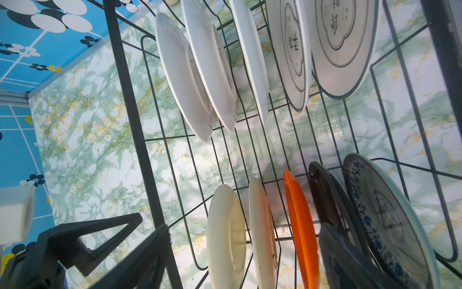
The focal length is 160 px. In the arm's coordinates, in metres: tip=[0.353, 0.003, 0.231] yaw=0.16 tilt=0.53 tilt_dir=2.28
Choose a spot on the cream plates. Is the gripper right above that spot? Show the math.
Cream plates: at (224, 230)
Going straight down, the gripper lands at: (275, 168)
Gap right in the picture ≈ -0.048 m
Gap up in the picture ≈ -0.051 m
Picture right, in the arm's axes = (cos(yaw), sin(yaw)) = (cos(0.16), sin(0.16)) = (0.987, 0.159)
Picture up, in the arm's axes = (-sin(yaw), cos(yaw)) = (-0.159, 0.987)
Move = gap right * picture right + gap up * picture up = -0.048 * (0.987, 0.159) + (-0.051) * (-0.159, 0.987) = (-0.039, -0.058) m
Goal = tip + move = (0.353, 0.003) + (-0.039, -0.058) = (0.314, -0.055) m
Length of the move = sqrt((-0.039)^2 + (-0.058)^2) = 0.070 m
Lined up (within 0.02 m)? 0.070 >= 0.02, so no
